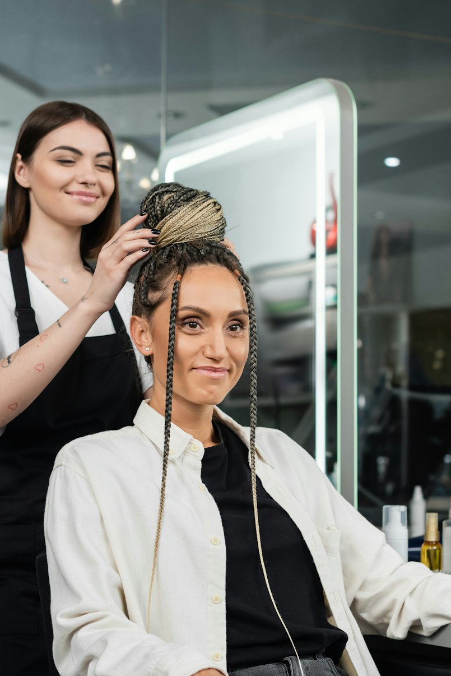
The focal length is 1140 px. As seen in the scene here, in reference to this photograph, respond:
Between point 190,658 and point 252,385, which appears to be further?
point 252,385

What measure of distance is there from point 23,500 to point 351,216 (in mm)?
883

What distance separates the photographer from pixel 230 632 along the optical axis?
5.19 ft

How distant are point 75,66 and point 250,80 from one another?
0.78 metres

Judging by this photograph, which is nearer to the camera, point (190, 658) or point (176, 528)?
point (190, 658)

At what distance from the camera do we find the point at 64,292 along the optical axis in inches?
79.2

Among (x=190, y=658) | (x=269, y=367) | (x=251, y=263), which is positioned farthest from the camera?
(x=269, y=367)

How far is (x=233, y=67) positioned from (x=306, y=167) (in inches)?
92.5

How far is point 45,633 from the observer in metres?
1.68

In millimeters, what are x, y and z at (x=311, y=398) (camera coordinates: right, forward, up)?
(231, 3047, -162)

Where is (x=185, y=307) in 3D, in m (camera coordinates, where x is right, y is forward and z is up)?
(-0.06, 1.69, 0.05)

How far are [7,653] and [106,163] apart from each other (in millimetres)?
864

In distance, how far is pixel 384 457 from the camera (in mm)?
4954

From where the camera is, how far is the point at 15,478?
187 centimetres

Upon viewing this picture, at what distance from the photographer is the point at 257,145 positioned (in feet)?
8.54

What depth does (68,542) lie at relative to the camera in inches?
61.6

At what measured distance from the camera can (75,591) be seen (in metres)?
1.51

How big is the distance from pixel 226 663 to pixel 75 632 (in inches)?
8.5

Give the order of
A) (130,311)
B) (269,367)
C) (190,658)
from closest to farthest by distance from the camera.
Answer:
(190,658) < (130,311) < (269,367)

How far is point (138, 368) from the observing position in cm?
197

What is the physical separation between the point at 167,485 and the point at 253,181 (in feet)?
3.87

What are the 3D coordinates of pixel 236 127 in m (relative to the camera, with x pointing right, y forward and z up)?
(0.03, 2.71, 0.50)

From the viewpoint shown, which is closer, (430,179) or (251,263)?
(251,263)
